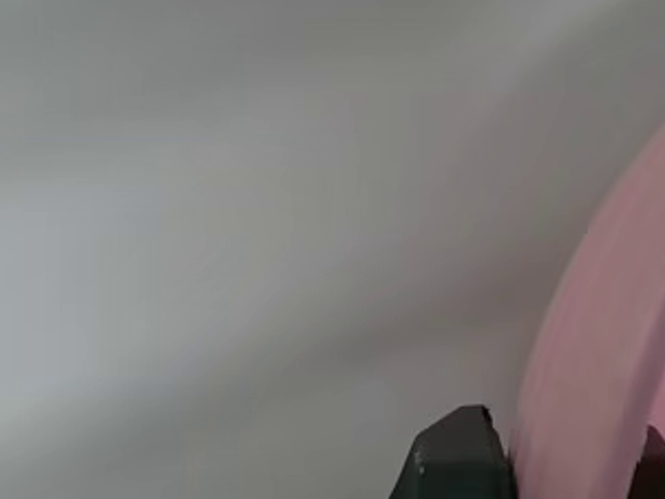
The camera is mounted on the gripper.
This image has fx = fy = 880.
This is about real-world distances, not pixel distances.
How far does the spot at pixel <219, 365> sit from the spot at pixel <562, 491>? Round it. approximately 6 centimeters
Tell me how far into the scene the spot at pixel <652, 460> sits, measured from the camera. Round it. approximately 7 centimeters
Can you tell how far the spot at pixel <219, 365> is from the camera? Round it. approximately 11 centimeters
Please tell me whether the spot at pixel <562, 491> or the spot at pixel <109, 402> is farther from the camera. the spot at pixel <109, 402>
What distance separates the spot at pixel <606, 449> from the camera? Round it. approximately 6 centimeters
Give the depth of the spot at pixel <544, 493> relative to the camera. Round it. approximately 7 centimeters
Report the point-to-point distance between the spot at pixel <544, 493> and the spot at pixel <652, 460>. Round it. approximately 1 centimeter
